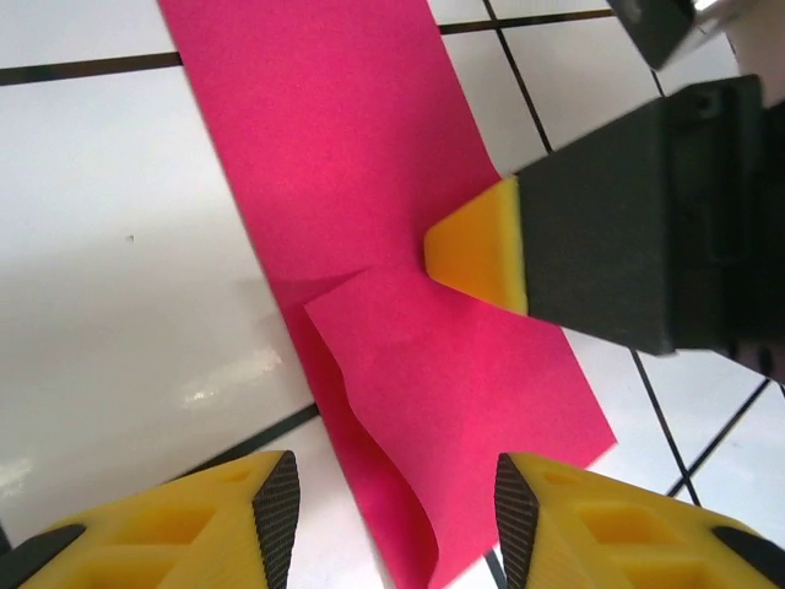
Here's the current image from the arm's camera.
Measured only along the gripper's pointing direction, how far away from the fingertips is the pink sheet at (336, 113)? Roughly 3.5 in ahead of the tips.
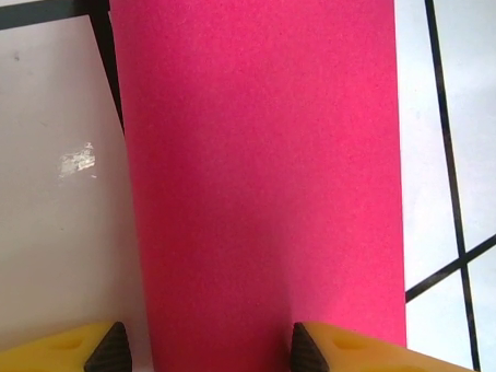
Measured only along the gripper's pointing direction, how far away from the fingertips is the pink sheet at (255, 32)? Roughly 0.9 in ahead of the tips.
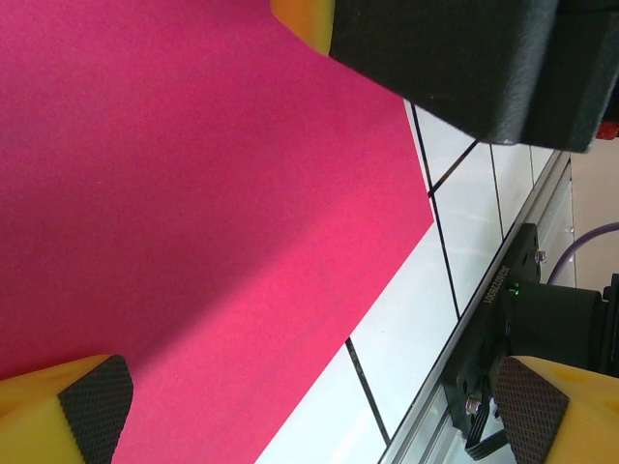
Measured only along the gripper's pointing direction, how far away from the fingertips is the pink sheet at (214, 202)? Roughly 1.6 in ahead of the tips.
